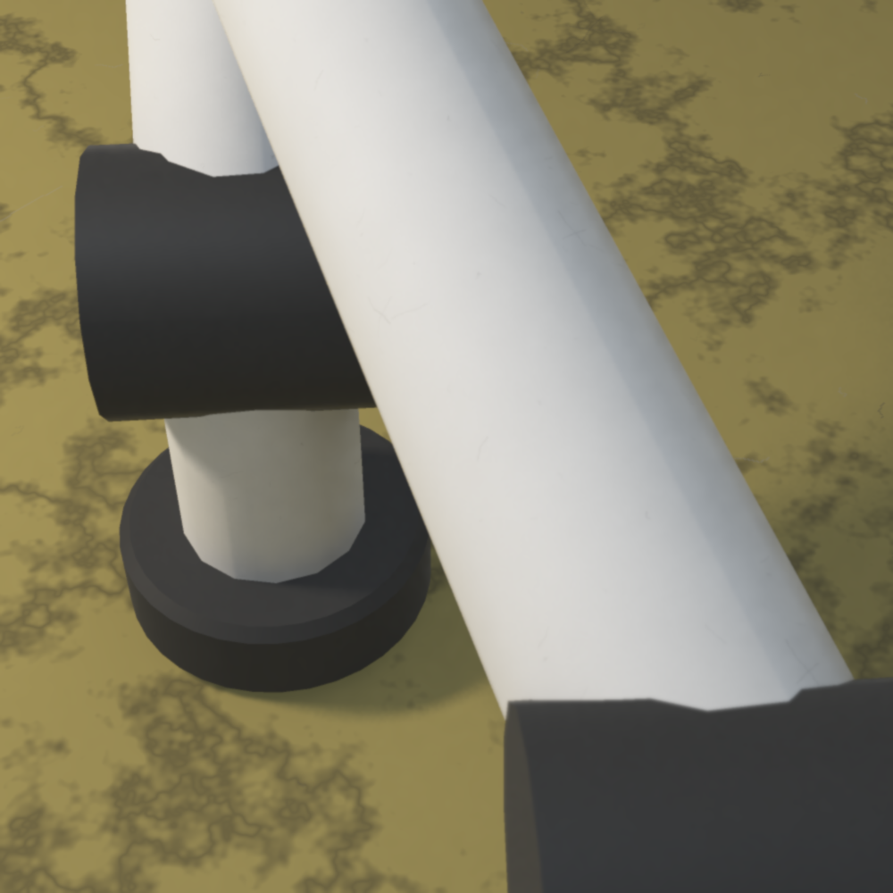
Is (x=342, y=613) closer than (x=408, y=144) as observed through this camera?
No

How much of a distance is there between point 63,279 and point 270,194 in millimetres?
275

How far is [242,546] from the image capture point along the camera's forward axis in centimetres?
55.4

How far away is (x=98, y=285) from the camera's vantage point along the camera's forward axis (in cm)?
46.8

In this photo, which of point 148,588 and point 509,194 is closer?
point 509,194

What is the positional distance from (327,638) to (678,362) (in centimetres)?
23.5

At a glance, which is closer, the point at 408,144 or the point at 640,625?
the point at 640,625

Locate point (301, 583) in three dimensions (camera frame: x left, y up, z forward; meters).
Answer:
(0.048, -0.046, 0.565)

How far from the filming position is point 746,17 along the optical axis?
2.828 ft

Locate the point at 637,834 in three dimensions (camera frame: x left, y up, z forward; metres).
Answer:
(-0.030, -0.060, 0.264)

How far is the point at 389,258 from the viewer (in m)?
0.359

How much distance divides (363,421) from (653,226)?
172mm

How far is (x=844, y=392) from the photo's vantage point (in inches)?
26.61

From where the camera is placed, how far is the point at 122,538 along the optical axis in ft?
1.910

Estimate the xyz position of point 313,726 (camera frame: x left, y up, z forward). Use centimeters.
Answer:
(4.4, -9.3, 56.7)

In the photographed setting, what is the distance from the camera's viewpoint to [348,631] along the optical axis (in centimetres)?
56.0

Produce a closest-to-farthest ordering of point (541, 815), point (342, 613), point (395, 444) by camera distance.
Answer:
point (541, 815), point (395, 444), point (342, 613)

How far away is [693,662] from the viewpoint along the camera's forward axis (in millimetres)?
293

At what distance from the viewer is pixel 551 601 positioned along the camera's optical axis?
1.012 feet

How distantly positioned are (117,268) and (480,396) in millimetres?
171

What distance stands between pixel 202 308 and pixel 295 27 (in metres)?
0.098

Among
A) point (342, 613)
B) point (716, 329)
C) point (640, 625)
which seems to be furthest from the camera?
point (716, 329)

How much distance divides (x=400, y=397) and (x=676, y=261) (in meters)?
0.401
